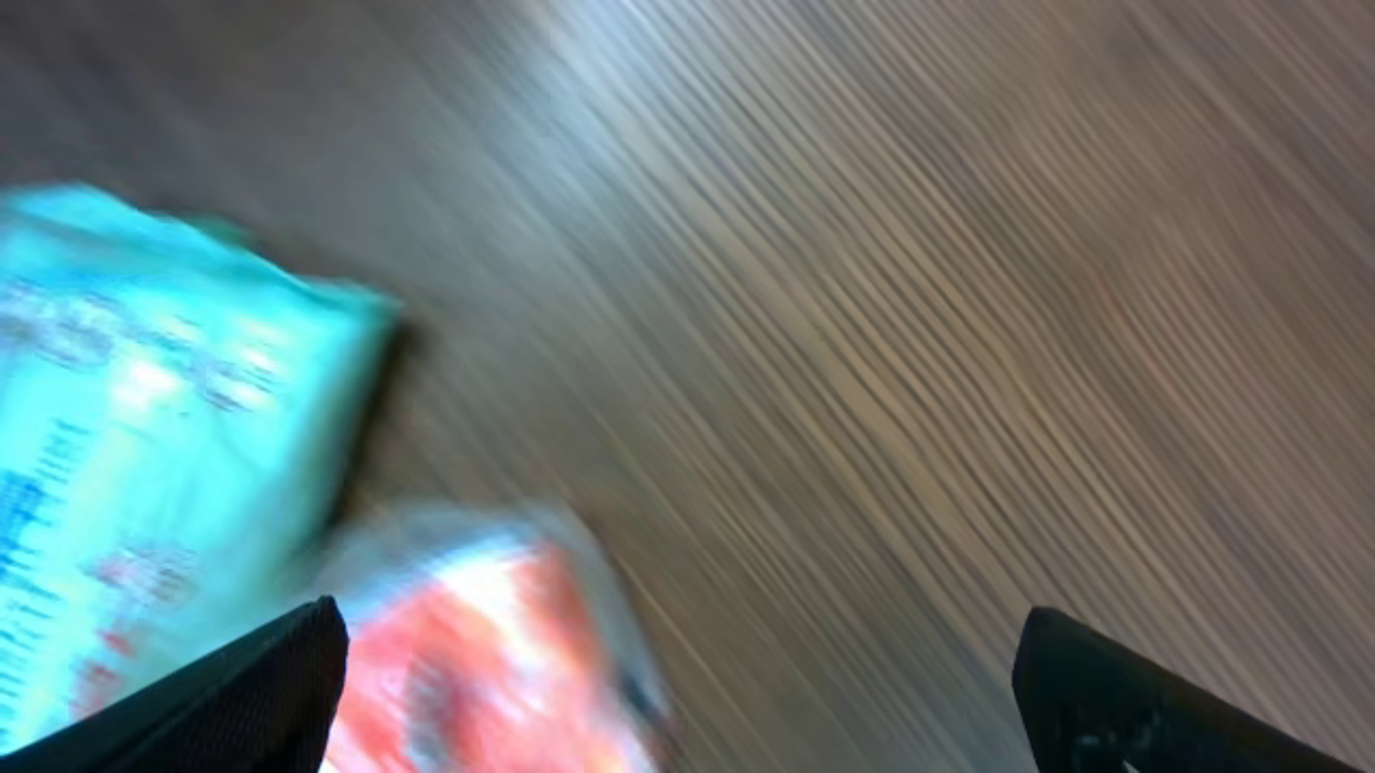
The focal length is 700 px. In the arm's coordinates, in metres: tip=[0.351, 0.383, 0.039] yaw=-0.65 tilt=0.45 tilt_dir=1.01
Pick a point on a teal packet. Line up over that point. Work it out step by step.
Teal packet: at (187, 361)
Where the gripper would land: (691, 556)
Error right in the image: about -0.091 m
Error up in the image: about 0.039 m
Image right, in the arm's axes = (cos(yaw), sin(yaw)) = (cos(-0.65), sin(-0.65)) = (0.796, -0.605)
Image up, in the arm's axes = (-sin(yaw), cos(yaw)) = (0.605, 0.796)
Move = error right * image right + error up * image up = -0.091 * (0.796, -0.605) + 0.039 * (0.605, 0.796) = (-0.049, 0.086) m
Goal = tip + move = (0.351, 0.383) + (-0.049, 0.086) = (0.302, 0.469) m
Distance to move = sqrt((-0.049)^2 + 0.086^2) = 0.099 m
Lined up before the move (within 0.02 m)? 0.099 >= 0.02, so no
